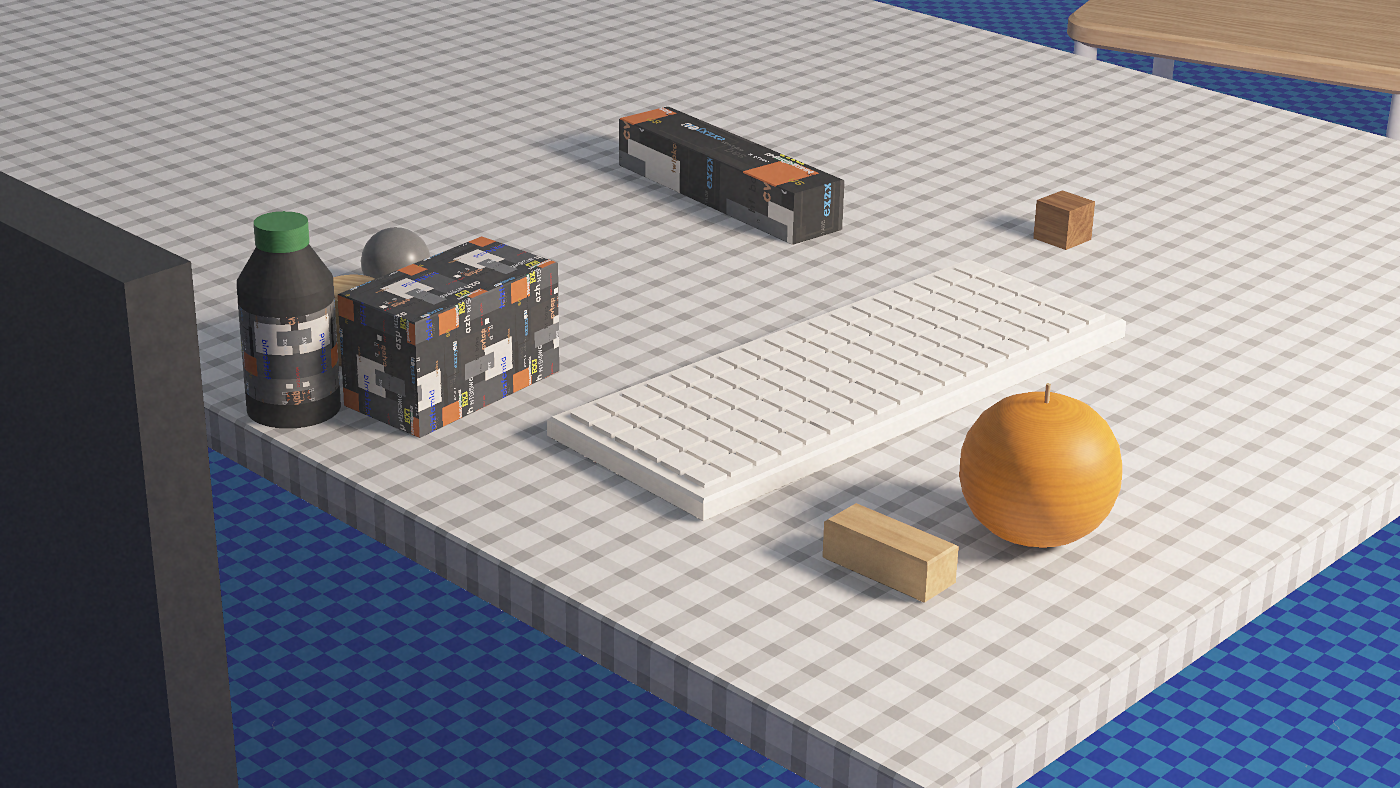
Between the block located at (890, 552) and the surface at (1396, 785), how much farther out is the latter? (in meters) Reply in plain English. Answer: My estimate is 0.97 metres.
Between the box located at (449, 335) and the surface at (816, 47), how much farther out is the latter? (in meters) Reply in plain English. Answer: My estimate is 0.68 metres.
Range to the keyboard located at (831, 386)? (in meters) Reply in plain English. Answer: 1.29 metres, roughly.
